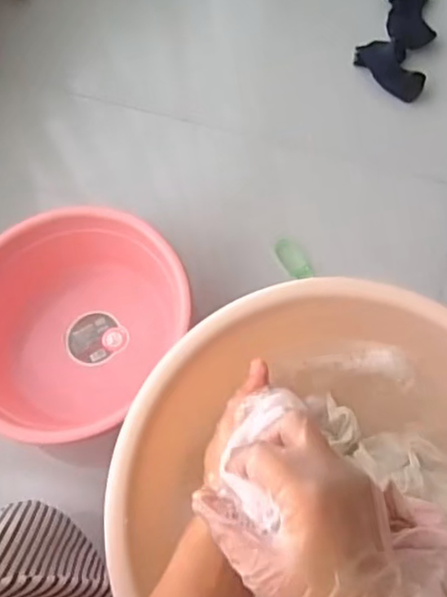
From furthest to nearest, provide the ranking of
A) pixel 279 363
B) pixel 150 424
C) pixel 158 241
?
pixel 158 241, pixel 279 363, pixel 150 424

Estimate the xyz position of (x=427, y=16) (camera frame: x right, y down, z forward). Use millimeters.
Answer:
(363, -500, 1053)

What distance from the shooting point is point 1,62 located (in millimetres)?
1182

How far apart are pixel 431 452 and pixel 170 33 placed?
149.5 centimetres

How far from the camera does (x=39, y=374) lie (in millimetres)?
840

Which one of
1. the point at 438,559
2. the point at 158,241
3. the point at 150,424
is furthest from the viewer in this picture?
the point at 158,241

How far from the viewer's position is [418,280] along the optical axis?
34.70 inches

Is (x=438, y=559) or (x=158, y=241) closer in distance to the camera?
(x=438, y=559)

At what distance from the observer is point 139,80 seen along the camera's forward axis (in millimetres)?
1658

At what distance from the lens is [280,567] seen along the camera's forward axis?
331 mm

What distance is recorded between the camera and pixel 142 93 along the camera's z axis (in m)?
1.69

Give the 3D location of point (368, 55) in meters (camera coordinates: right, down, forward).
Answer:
(0.241, -0.405, 0.997)

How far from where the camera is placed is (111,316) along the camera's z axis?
0.90 meters

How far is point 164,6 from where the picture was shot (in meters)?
1.62

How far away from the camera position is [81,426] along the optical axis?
0.79 meters

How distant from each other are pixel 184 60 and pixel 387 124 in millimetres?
1018

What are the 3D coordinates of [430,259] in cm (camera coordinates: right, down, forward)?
(29.7, -5.6, 87.9)

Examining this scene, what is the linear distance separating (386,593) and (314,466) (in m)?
0.07

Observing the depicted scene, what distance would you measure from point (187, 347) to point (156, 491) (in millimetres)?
108

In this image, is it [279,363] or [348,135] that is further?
[348,135]

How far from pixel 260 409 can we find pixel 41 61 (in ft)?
3.67

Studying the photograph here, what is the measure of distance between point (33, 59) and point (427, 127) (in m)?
0.81

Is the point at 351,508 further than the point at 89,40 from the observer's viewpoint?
No
